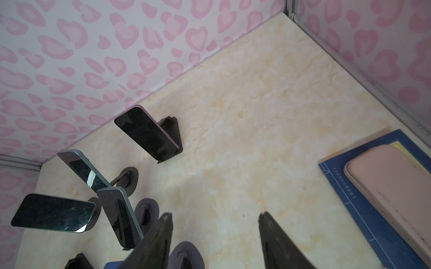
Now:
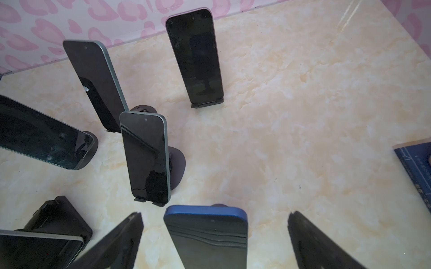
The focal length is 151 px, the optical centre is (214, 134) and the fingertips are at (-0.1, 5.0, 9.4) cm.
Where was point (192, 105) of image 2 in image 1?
[158, 161]
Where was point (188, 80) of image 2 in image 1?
[146, 147]
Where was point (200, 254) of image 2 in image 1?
out of view
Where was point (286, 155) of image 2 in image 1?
[231, 188]
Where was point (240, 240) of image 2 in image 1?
out of view
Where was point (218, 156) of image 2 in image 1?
[182, 199]
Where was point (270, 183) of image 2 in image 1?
[220, 216]
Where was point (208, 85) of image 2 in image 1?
[160, 150]
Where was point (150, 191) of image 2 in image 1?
[127, 242]
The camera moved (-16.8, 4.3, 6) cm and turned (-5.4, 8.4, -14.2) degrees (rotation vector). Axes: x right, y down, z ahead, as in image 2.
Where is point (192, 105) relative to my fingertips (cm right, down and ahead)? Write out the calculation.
Match in image 1: (158, 161)
Lens distortion: small
With the camera's turn undone = (158, 161) rotated by (5.4, -8.4, 14.2) degrees = (128, 130)
Disparity in x = 128 − 192 = -64 px
Pixels from centre = 128 − 214 = -86 px
Depth = (focal length × move right − pixels from centre × move ahead) / disparity = (151 × (-16.8) − (-86) × 6) / (-64) = (-2536.8 − (-516)) / (-64) = -2020.8 / (-64) = 31.6 cm
Right of the camera ≈ -4.5 cm
Down from the camera ≈ -5.8 cm
From the fingertips = (right, down, depth) − fingertips = (-4.5, -5.8, 31.6) − (-0.1, 5.0, 9.4) = (-4.4, -10.8, 22.2) cm
Is that point where the fingertips would close? no
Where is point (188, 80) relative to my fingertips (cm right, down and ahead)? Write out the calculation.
Match in image 1: (146, 147)
Lens distortion: small
With the camera's turn undone = (146, 147) rotated by (5.4, -8.4, 14.2) degrees = (118, 112)
Disparity in x = 118 − 188 = -70 px
Pixels from centre = 118 − 214 = -96 px
Depth = (focal length × move right − pixels from centre × move ahead) / disparity = (151 × (-16.8) − (-96) × 6) / (-70) = (-2536.8 − (-576)) / (-70) = -1960.8 / (-70) = 28.0 cm
Right of the camera ≈ -4.9 cm
Down from the camera ≈ -9.5 cm
From the fingertips = (right, down, depth) − fingertips = (-4.9, -9.5, 28.0) − (-0.1, 5.0, 9.4) = (-4.8, -14.5, 18.6) cm
Is that point where the fingertips would close? no
